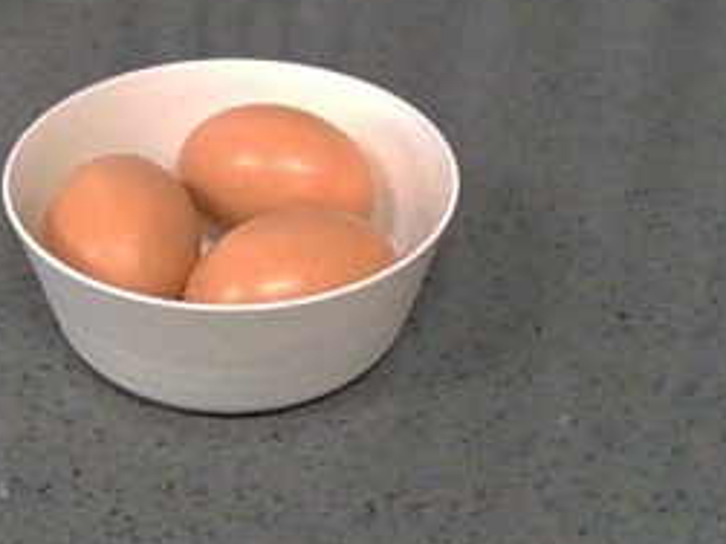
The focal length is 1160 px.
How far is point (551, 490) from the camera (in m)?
0.267
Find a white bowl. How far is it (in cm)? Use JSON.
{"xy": [174, 351], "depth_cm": 26.7}
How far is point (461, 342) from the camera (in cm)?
31.1
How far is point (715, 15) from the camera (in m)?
0.495
